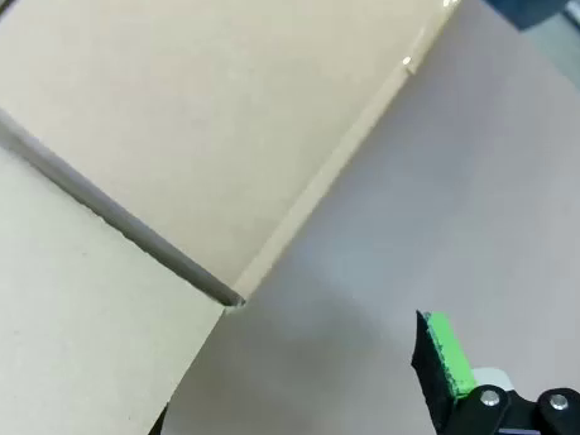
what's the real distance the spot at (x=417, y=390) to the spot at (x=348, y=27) 206 mm.
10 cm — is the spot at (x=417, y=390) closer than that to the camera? No.
